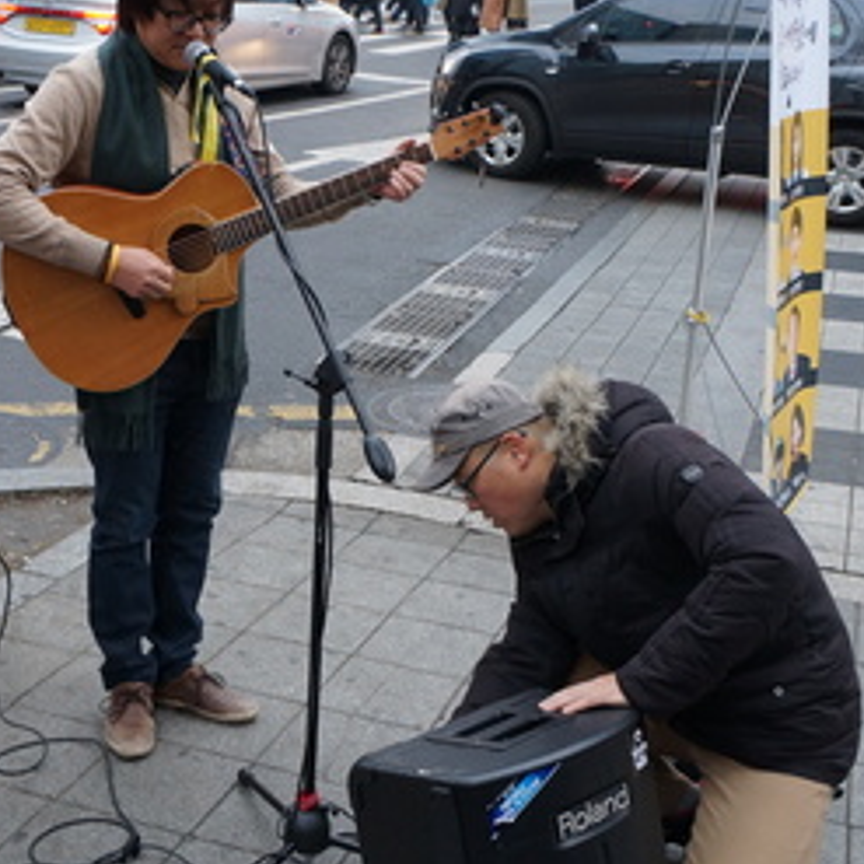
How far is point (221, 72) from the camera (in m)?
3.037
